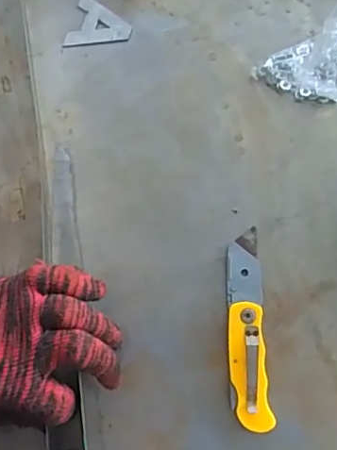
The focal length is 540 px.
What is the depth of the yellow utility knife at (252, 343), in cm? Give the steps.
Opposite edges: (235, 239), (255, 433)
Actual size parallel to the image plane ≈ 14.6 cm
Size in the image = √((255 - 235)² + (433 - 239)²) = 195 px
Distance from the camera = focal length · actual size / size in the image = 540 · 14.6 / 195 = 40.4 cm
